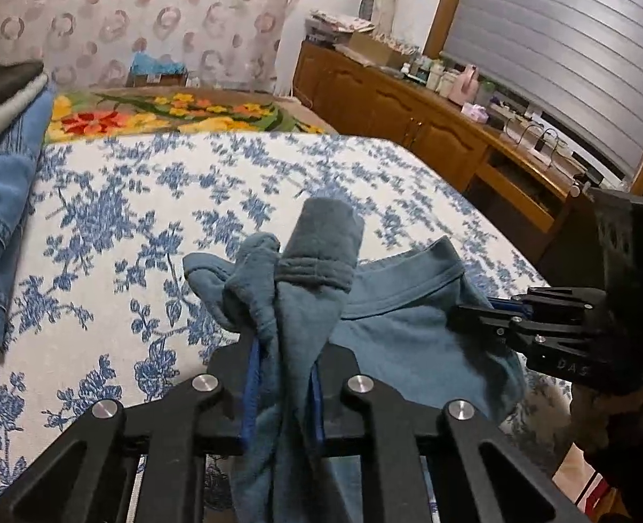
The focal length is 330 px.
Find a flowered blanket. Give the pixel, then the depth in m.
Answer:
[184,111], 1.033 m

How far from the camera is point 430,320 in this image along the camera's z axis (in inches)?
8.11

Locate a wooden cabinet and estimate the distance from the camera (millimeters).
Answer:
(425, 111), 1431 millimeters

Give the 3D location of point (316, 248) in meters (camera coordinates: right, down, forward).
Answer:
(-0.002, -0.005, 0.115)

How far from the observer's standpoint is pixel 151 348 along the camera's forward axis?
16.3cm

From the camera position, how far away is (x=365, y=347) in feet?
0.568

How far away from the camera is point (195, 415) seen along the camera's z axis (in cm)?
6.7

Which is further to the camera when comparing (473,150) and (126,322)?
(473,150)

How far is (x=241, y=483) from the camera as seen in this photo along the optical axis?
0.101 m

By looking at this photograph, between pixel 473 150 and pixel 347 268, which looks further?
pixel 473 150

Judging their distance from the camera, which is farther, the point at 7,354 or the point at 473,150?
the point at 473,150

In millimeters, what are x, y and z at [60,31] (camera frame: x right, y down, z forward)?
(-1374, -1241, 1026)

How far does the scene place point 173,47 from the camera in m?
1.515

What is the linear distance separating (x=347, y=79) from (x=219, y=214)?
1.850 meters

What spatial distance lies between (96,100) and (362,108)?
137.9 cm

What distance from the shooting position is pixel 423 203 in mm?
401

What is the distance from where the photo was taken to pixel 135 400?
0.139 m

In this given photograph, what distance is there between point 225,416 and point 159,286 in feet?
0.489

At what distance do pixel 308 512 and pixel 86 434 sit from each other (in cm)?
8.3
